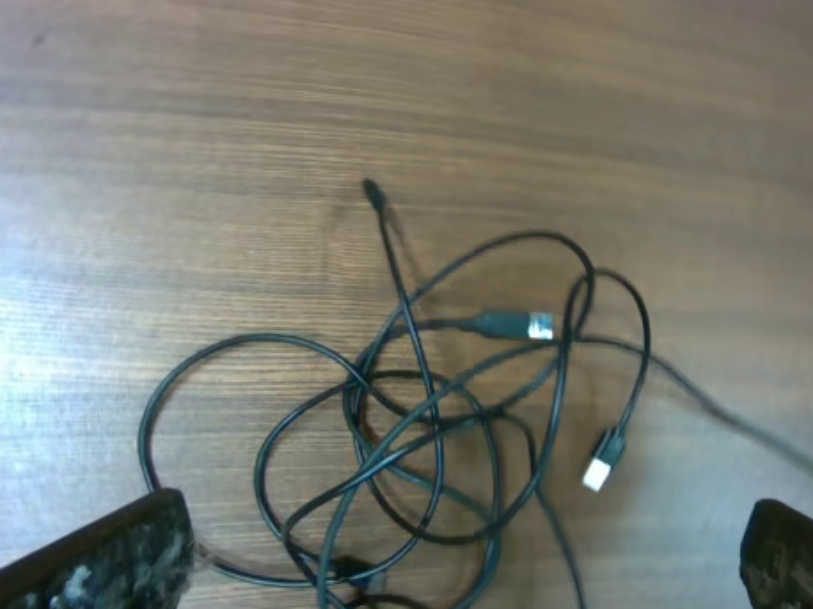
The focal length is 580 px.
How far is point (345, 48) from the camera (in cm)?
32.7
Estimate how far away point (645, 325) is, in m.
0.338
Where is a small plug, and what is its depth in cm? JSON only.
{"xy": [609, 446], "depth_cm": 31.1}
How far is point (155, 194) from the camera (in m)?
0.282
